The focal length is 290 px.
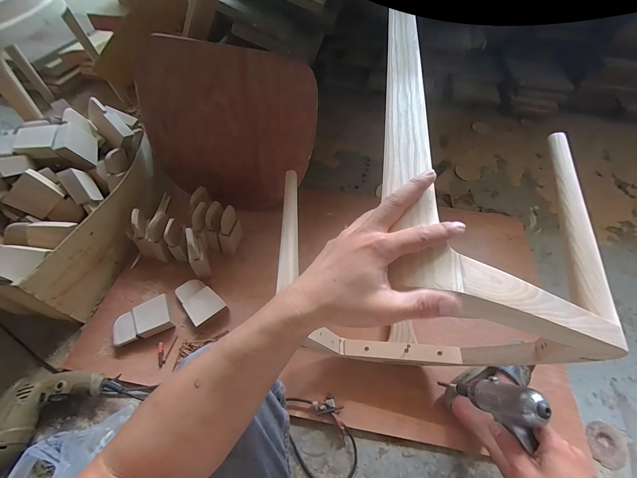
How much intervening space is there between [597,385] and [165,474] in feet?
3.25

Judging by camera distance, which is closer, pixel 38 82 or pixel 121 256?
pixel 121 256

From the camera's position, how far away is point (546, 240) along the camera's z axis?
1.00 m

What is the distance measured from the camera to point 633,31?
1193 mm

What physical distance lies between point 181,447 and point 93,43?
1433mm

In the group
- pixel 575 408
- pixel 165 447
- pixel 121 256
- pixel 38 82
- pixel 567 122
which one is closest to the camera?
pixel 165 447

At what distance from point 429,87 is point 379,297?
137.6cm

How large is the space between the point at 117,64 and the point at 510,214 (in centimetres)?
149.9

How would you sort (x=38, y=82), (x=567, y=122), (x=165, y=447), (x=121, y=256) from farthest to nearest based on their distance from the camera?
1. (x=567, y=122)
2. (x=38, y=82)
3. (x=121, y=256)
4. (x=165, y=447)

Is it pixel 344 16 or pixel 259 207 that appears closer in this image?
pixel 259 207

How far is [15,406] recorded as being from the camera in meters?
0.63

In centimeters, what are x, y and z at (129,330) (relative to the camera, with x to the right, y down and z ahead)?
(-49.2, 23.7, 74.9)

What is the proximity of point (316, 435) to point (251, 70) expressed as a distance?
90.8cm

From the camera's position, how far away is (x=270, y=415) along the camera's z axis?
13.58 inches

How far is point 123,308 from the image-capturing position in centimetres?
81.4

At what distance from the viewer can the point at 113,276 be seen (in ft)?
2.90

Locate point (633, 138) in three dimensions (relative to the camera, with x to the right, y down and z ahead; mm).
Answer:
(1543, -494, 1410)

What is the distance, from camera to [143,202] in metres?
0.91

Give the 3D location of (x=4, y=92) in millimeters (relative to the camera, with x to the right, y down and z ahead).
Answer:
(-876, -409, 802)

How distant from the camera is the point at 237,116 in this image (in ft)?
2.76

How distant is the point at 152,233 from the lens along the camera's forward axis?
32.13 inches

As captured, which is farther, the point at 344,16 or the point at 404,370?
the point at 344,16

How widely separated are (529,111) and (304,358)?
5.045ft
